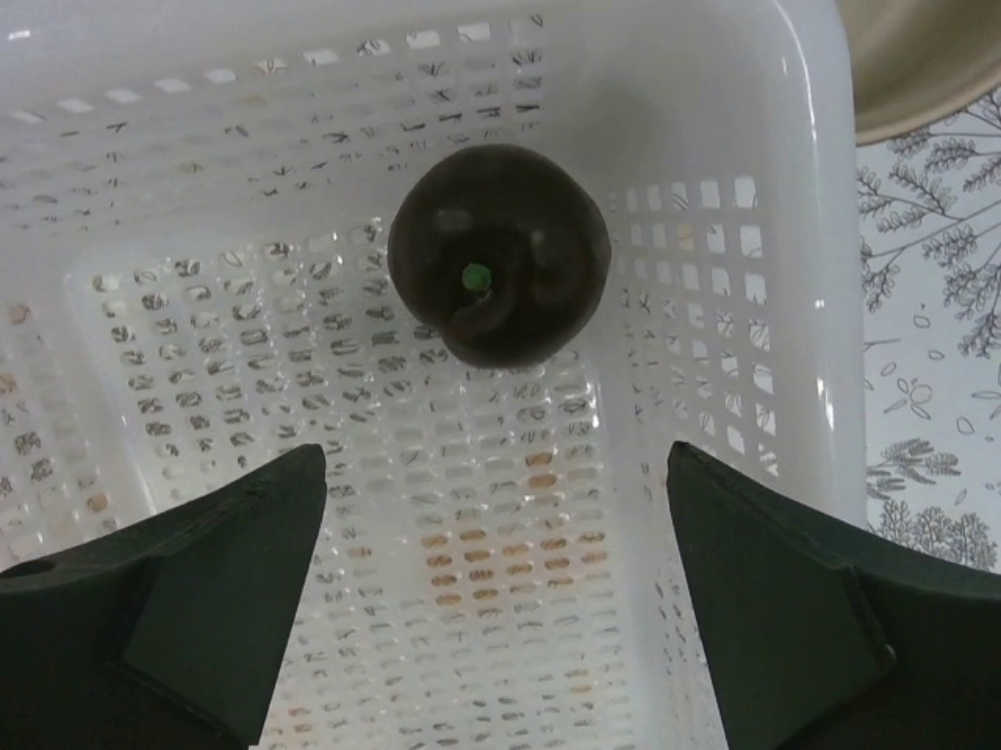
**Is the width of the glossy plum shorter than 4 cm? Answer in JSON.**
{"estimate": false}

**Seen in the photo, is the glossy plum positioned left or right of the white perforated basket located at (x=782, y=235)? Answer in JSON.**
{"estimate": "left"}

